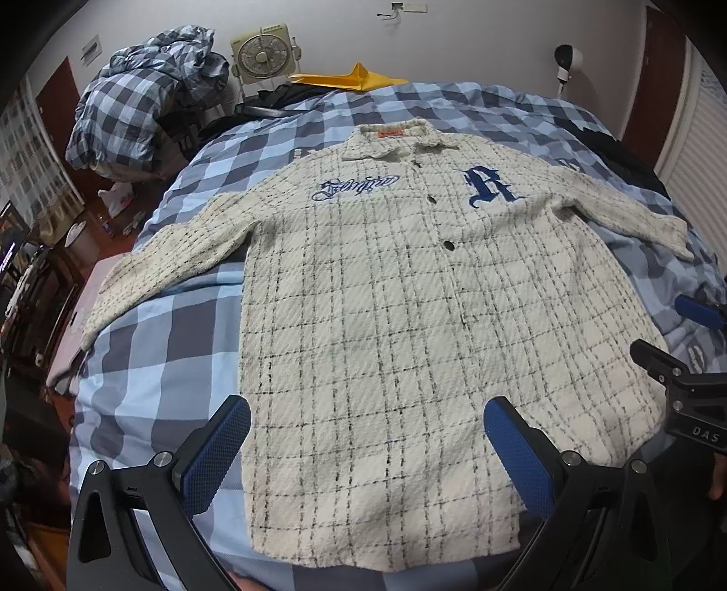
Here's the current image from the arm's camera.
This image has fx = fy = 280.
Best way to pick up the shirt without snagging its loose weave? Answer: Pinch gently at the hem, lift slowly
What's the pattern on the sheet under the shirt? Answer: Blue and grey checks
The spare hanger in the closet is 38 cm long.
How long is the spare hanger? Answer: 38 cm
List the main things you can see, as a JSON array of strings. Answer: ["shirt", "bed", "bundled bedding", "fan", "yellow object", "gripper jaws", "door", "curtain"]
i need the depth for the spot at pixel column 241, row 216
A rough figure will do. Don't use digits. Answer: thirty-seven centimetres
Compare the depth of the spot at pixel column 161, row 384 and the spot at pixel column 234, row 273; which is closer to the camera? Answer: the spot at pixel column 161, row 384
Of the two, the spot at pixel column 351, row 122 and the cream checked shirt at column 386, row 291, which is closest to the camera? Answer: the cream checked shirt at column 386, row 291
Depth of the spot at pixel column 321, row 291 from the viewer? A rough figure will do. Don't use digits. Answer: thirty centimetres
